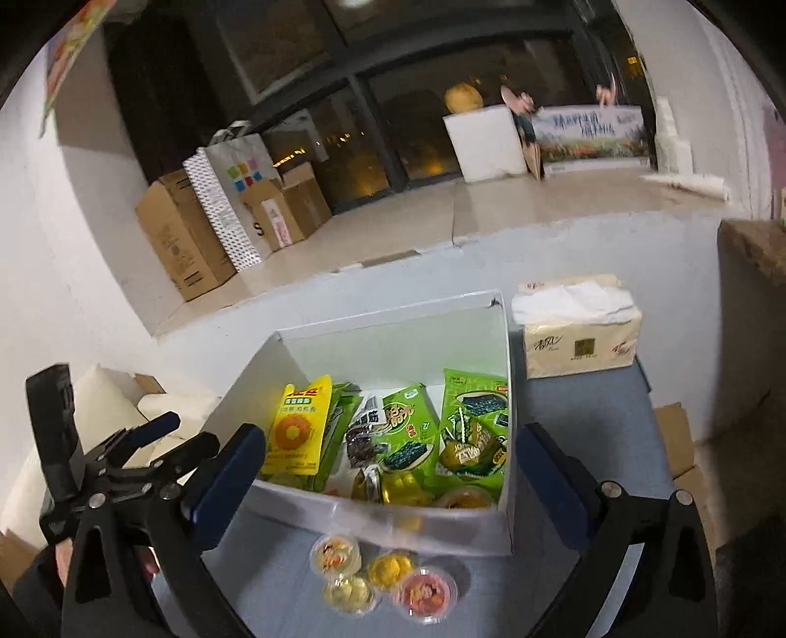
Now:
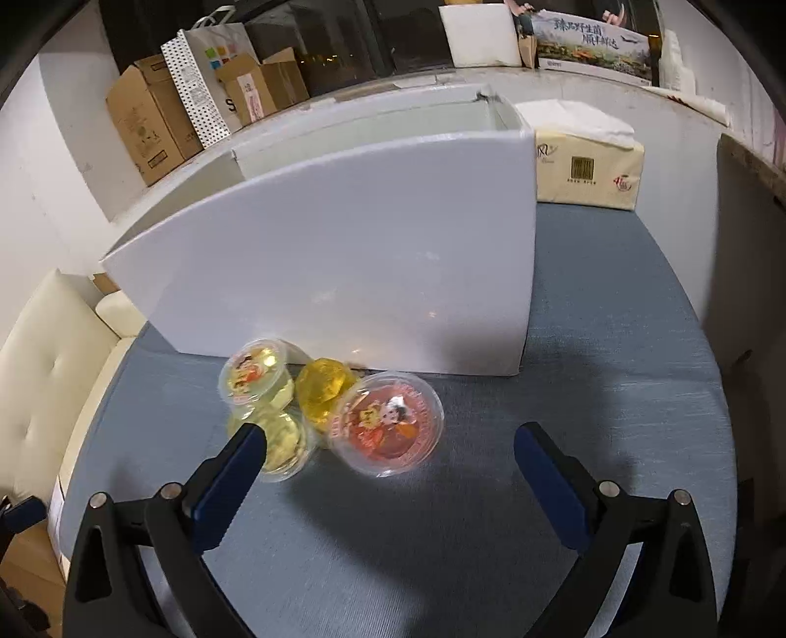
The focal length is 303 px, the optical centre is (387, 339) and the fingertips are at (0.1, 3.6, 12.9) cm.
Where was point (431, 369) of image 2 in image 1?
[453, 556]
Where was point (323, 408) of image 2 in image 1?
[388, 587]
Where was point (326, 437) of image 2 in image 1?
[390, 602]
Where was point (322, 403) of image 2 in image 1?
[387, 584]
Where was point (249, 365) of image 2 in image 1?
[332, 554]
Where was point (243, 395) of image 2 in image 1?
[331, 574]
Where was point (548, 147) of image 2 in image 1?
[554, 338]
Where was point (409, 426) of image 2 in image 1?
[438, 598]
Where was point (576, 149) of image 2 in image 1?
[579, 334]
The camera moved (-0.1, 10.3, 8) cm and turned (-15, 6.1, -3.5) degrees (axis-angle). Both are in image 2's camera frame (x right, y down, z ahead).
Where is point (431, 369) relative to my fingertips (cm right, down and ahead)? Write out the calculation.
In image 1: (453, 556)
Lens distortion: too large to triangulate
Depth ≈ 15.5 cm
Right of the camera = (x - centre x) × depth / focal length = (431 - 387) × 15.5 / 303 = 2.3 cm
Down from the camera = (y - centre y) × depth / focal length = (369 - 339) × 15.5 / 303 = 1.5 cm
Offset = (right, down, depth) - fingertips = (2.3, 1.5, 15.5) - (0.1, 3.6, 12.9) = (2.2, -2.1, 2.6) cm
Is that point where the fingertips would close? no
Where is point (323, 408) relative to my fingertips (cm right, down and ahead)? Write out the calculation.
In image 1: (388, 587)
Lens distortion: too large to triangulate
Depth ≈ 13.8 cm
Right of the camera = (x - centre x) × depth / focal length = (323 - 387) × 13.8 / 303 = -2.9 cm
Down from the camera = (y - centre y) × depth / focal length = (408 - 339) × 13.8 / 303 = 3.1 cm
Offset = (right, down, depth) - fingertips = (-2.9, 3.1, 13.8) - (0.1, 3.6, 12.9) = (-3.0, -0.5, 0.9) cm
Is that point where the fingertips would close? maybe
